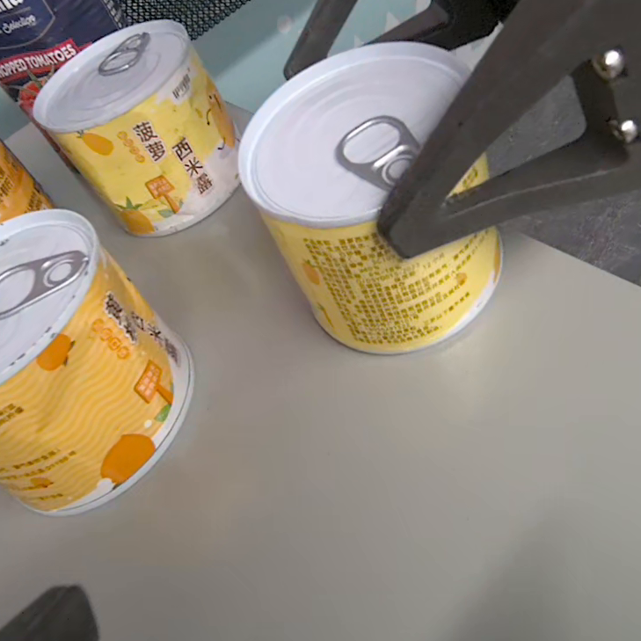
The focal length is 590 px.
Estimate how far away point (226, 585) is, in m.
0.168
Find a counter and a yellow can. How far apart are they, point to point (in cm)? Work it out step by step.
Counter: pixel (529, 509), depth ≈ 15.8 cm
Yellow can: pixel (382, 289), depth ≈ 17.5 cm
Gap across the image ≈ 6.8 cm
Depth gap = 17.5 − 15.8 = 1.7 cm
Total distance = √(gap across the image² + depth gap²) = √(6.8² + 1.7²) = 7.0 cm
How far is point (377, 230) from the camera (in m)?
0.154
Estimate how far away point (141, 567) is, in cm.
17.9
